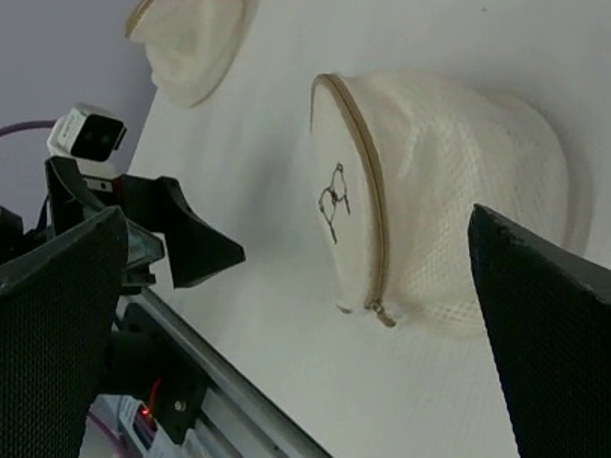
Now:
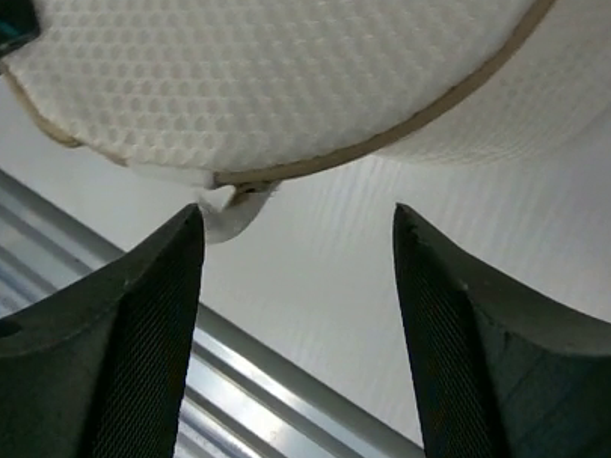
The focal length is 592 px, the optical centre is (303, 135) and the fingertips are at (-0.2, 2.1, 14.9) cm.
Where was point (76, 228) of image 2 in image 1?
[279, 417]
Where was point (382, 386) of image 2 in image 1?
out of view
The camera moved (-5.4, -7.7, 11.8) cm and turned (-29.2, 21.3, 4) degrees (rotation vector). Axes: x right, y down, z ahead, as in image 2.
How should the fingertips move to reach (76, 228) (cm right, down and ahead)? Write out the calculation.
Same point in image 1: (279, 417)
Lens distortion: small
Without the rotation = (279, 417) rotated by (29.2, -21.3, -4) degrees = (64, 111)
Parallax in y = 111 − 228 = -117 px
Pixels from centre = 111 − 135 = -24 px
Depth = (focal length × move down − pixels from centre × move ahead) ÷ parallax = (592 × (-7.7) − (-24) × 11.8) ÷ (-117) = (-4558.4 − (-283.2)) ÷ (-117) = -4275.2 ÷ (-117) = 36.5 cm
Right of the camera = (x − centre x) × depth ÷ focal length = (76 − 303) × 36.5 ÷ 592 = -14.0 cm
Down from the camera = (y − centre y) × depth ÷ focal length = (228 − 135) × 36.5 ÷ 592 = 5.7 cm
From the fingertips = (right, down, depth) − fingertips = (-14.0, 5.7, 36.5) − (-0.2, 2.1, 14.9) = (-13.8, 3.6, 21.6) cm
Between the fingers? no
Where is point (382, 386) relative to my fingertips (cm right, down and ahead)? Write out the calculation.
Same point in image 1: out of view, so can't triangulate
Depth by eye ≈ 28.3 cm
Right of the camera = (x − centre x) × depth ÷ focal length = (382 − 303) × 28.3 ÷ 592 = 3.8 cm
Down from the camera = (y − centre y) × depth ÷ focal length = (386 − 135) × 28.3 ÷ 592 = 12.0 cm
From the fingertips = (right, down, depth) − fingertips = (3.8, 12.0, 28.3) − (-0.2, 2.1, 14.9) = (4.0, 9.9, 13.4) cm
Between the fingers? no
